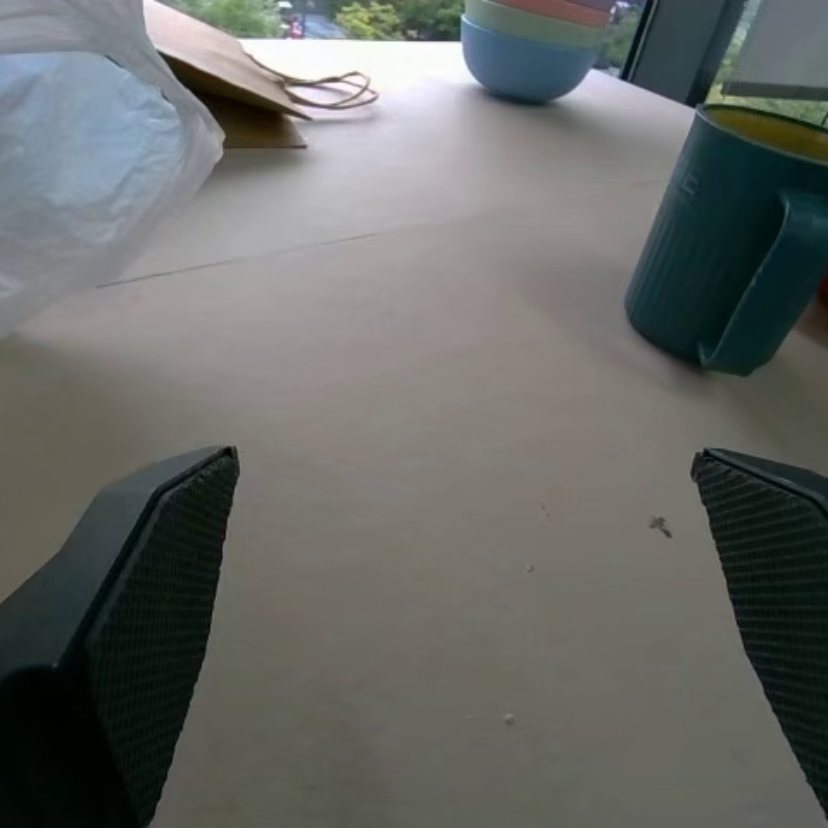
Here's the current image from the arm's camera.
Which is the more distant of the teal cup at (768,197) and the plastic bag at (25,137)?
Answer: teal cup
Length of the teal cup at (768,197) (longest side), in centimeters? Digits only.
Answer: 11
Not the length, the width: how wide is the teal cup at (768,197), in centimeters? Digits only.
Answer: 7
